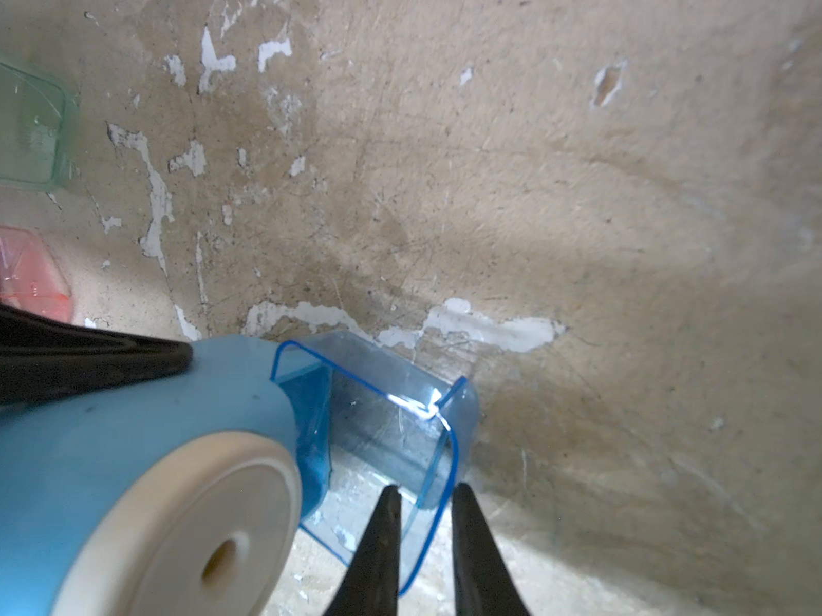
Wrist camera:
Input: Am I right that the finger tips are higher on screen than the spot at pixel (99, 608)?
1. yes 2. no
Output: 1
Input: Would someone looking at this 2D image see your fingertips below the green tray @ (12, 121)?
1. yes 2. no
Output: 1
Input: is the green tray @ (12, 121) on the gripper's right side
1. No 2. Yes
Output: 1
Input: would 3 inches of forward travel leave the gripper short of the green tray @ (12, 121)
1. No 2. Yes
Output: 2
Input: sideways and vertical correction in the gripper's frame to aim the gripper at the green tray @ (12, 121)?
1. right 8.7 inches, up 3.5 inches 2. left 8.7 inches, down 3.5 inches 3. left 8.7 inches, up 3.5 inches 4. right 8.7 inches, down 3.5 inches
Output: 3
